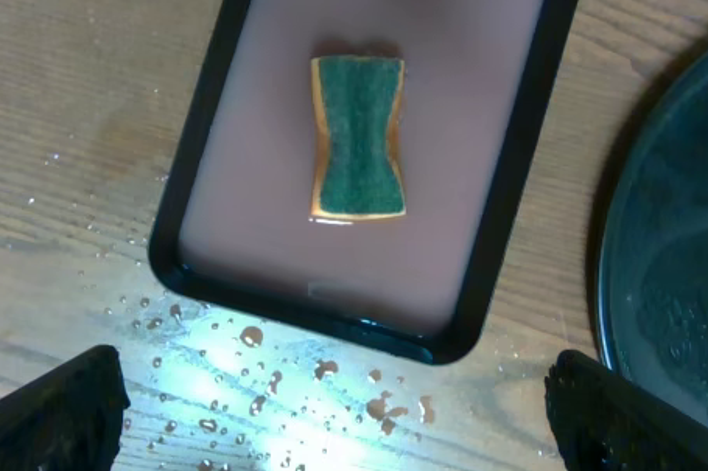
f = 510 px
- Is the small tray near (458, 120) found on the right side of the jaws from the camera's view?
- Yep
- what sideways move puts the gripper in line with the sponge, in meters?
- Right by 0.013 metres
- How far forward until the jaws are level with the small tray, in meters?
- 0.233 metres
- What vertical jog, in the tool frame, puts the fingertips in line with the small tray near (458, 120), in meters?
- Down by 0.024 metres
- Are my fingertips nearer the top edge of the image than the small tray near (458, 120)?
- Nope
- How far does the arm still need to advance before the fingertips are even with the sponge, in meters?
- 0.199 metres
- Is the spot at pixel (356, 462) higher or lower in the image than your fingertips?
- Lower
